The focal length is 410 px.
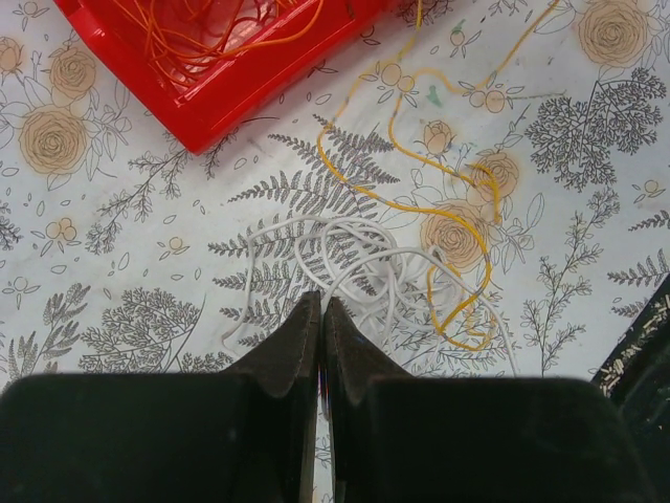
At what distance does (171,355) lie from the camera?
236 millimetres

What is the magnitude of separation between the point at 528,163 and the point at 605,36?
0.279 ft

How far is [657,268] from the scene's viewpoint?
0.765 ft

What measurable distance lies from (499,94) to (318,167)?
0.111 metres

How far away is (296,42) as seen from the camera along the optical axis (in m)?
0.192

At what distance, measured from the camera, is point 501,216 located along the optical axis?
233mm

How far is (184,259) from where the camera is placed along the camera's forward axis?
0.235 metres

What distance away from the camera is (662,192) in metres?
0.232

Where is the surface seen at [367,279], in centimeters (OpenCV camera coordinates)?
(2.3, 1.4, 23.5)

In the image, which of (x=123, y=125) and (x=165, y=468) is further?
(x=123, y=125)

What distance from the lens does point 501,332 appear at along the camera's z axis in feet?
0.770

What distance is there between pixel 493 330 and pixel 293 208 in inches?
5.29

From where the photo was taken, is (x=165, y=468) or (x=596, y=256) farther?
(x=596, y=256)

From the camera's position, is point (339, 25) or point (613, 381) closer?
point (339, 25)

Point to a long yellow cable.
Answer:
(487, 261)

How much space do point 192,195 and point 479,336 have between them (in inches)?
7.23

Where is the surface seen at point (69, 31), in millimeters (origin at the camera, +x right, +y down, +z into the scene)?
(-148, -128, 233)

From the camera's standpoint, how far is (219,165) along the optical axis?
23.4cm
